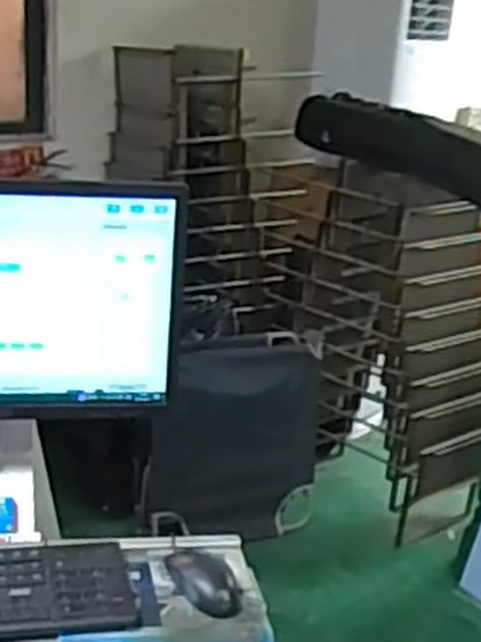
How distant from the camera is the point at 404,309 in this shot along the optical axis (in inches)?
116.05

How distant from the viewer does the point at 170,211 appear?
1067 mm

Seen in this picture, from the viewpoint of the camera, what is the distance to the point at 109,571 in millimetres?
1048

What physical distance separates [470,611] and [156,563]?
76.62 inches

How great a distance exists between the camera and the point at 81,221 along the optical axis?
103.9 centimetres

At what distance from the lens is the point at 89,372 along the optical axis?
109.2cm

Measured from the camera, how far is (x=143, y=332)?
1087 mm

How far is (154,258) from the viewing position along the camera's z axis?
1.072 m

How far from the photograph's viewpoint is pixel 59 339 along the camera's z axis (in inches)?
42.19

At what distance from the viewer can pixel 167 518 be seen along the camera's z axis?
2.913 m

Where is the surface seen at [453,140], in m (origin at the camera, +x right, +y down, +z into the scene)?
(0.584, -0.489, 2.800)

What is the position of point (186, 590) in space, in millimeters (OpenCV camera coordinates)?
(-60, 297, 1039)

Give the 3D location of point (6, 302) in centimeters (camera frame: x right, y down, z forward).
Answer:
(-25.6, -1.9, 104.5)
